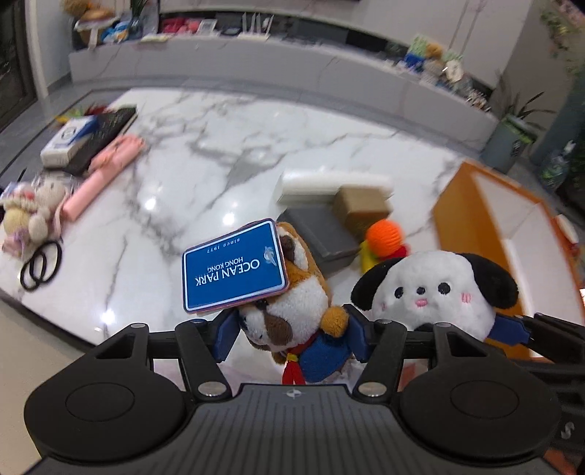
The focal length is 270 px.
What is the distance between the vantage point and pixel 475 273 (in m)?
0.138

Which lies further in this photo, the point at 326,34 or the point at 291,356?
the point at 326,34

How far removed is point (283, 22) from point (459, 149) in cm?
148.5

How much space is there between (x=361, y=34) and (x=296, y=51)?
0.517 meters

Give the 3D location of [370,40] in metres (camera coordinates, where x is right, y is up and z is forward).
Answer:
(0.534, 1.401, 1.437)

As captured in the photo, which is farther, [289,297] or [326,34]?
[326,34]

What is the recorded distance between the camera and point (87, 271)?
0.266 metres

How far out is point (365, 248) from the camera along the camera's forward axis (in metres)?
0.323

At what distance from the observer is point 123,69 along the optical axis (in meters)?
1.452

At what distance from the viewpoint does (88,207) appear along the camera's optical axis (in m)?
0.318

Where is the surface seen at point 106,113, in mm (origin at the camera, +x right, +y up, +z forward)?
(-400, 281, 436)

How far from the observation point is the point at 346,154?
48.4 cm

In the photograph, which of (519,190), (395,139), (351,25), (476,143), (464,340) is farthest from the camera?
(476,143)

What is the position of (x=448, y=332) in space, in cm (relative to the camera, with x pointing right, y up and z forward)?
(5.7, -3.3, 8.5)

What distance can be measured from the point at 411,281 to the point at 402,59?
6.575 ft

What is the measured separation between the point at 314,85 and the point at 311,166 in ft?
4.640

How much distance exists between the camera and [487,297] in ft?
0.429

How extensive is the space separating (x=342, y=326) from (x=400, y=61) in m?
2.009

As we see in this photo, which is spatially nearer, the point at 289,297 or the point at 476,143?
the point at 289,297

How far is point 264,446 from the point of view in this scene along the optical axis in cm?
4.2

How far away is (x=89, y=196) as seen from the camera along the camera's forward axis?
0.314 m

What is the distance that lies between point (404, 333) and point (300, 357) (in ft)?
0.195

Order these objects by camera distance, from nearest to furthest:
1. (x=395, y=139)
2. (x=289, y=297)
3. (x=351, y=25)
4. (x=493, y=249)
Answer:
(x=289, y=297) → (x=493, y=249) → (x=395, y=139) → (x=351, y=25)
